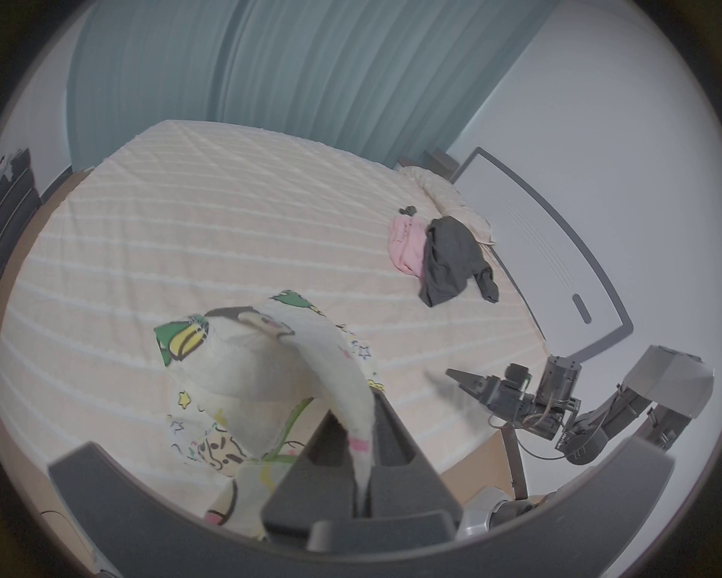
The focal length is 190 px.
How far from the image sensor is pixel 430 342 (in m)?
0.450

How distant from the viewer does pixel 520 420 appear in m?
0.210

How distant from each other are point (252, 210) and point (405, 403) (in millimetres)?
571

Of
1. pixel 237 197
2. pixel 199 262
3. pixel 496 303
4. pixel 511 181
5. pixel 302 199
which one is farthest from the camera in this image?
pixel 511 181

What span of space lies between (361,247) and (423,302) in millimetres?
230

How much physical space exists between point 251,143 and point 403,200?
2.426 ft

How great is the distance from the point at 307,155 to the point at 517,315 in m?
1.251

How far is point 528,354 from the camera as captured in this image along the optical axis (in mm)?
643

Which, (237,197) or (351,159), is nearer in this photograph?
(237,197)

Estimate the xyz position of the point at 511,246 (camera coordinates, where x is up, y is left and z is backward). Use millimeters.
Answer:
(252, -886, -947)

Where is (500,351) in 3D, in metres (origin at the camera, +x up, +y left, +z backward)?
(-0.212, -0.479, -0.558)

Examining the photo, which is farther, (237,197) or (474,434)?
(237,197)

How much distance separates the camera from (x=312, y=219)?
520 mm

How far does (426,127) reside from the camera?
1.242 metres

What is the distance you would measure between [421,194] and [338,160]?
1.667 ft

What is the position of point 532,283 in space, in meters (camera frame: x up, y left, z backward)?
(0.032, -0.927, -0.835)

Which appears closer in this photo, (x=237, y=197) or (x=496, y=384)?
(x=496, y=384)

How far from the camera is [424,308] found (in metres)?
0.509

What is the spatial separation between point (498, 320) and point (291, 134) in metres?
1.601

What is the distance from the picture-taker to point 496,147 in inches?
39.08

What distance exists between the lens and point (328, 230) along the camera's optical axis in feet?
1.714

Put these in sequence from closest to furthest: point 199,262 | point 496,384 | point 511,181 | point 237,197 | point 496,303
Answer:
1. point 496,384
2. point 199,262
3. point 237,197
4. point 496,303
5. point 511,181

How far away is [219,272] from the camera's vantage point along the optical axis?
0.323 m
